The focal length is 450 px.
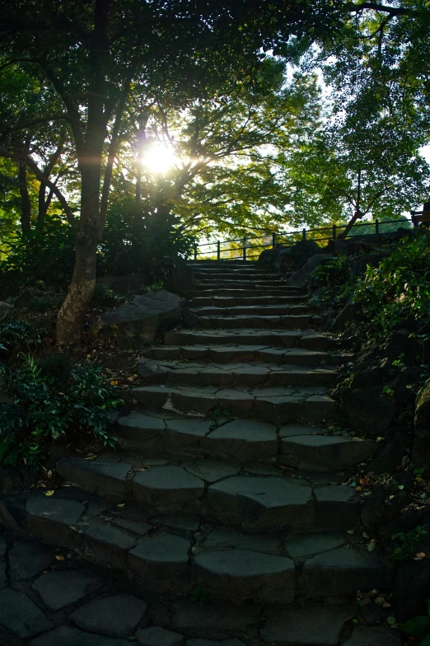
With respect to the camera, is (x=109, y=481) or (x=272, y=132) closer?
(x=109, y=481)

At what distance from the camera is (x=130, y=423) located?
171 inches

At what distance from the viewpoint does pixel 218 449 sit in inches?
157

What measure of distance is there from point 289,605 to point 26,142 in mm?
13814

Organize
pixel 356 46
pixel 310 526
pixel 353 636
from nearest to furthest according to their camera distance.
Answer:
pixel 353 636 < pixel 310 526 < pixel 356 46

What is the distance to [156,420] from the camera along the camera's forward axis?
4.43 meters

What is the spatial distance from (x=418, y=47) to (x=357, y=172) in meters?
7.66

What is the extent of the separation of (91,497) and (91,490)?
0.06 metres

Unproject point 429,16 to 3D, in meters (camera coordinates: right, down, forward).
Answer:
(4.19, -5.99, 8.88)

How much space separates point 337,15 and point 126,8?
286 centimetres

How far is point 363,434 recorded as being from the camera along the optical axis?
3.89 m

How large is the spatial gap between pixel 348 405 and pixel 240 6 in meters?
4.99

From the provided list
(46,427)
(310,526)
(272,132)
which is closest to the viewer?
(310,526)

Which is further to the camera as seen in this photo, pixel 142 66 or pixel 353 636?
pixel 142 66

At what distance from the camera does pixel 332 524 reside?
3268 millimetres

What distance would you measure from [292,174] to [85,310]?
14902mm

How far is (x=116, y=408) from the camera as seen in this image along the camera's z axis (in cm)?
472

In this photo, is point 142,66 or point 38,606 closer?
point 38,606

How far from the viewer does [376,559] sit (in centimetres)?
292

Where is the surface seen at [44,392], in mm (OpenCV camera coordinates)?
(-1542, 631, 4121)

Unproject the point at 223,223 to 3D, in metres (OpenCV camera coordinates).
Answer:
(0.41, -4.71, 21.56)

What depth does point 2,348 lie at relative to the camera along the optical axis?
17.2ft

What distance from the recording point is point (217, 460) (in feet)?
13.0
